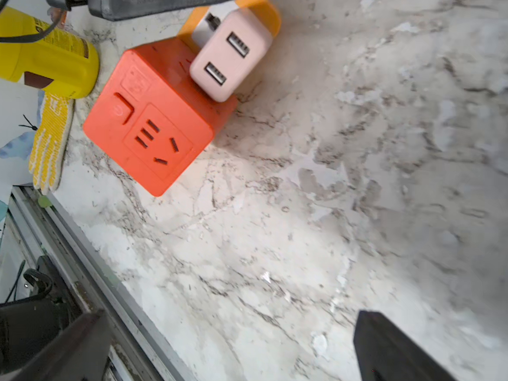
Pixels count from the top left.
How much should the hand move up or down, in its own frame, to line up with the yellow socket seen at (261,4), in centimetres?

9.0 up

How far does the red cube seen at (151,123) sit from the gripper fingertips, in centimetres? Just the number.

10.4

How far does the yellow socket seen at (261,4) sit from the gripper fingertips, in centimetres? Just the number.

16.3

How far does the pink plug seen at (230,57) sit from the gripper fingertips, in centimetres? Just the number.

11.6

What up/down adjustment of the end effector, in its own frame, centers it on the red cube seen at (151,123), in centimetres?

3.6 up

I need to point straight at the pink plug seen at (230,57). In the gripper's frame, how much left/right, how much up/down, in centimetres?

0.3 right and 6.7 up

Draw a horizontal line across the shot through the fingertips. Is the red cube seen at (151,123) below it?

no

